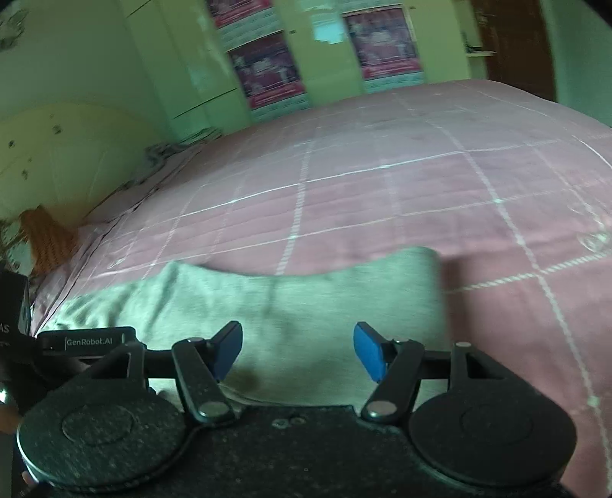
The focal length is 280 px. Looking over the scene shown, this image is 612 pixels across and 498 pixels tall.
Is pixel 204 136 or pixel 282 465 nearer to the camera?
pixel 282 465

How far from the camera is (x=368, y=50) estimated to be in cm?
139.1

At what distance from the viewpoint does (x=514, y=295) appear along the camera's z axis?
0.226 meters

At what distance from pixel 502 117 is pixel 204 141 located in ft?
5.022

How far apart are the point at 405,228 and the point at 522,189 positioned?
0.202 m

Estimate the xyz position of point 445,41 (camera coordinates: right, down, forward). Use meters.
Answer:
(0.919, -1.455, 1.267)

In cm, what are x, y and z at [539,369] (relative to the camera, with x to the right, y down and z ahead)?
(19.6, 8.8, 16.6)

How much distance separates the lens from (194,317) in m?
0.338

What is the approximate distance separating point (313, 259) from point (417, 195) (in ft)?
0.603

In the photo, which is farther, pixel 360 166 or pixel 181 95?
pixel 181 95

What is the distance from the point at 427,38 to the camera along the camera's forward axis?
4.166 feet

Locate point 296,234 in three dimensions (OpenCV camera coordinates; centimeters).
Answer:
(-1.3, -4.4, 41.5)

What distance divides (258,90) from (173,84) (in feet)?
2.024

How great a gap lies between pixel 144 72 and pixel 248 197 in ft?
5.808

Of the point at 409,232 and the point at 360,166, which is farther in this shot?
the point at 360,166

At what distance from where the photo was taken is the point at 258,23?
4.172 feet

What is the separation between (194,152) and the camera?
131.1 cm

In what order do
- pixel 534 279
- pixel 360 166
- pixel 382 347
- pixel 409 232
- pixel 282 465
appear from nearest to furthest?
1. pixel 282 465
2. pixel 382 347
3. pixel 534 279
4. pixel 409 232
5. pixel 360 166

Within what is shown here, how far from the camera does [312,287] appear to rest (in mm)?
303

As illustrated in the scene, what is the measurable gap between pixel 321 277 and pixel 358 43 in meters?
1.767

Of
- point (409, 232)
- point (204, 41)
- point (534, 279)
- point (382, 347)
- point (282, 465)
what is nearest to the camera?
point (282, 465)

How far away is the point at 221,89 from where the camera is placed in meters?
1.593

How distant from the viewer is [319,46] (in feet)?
4.571
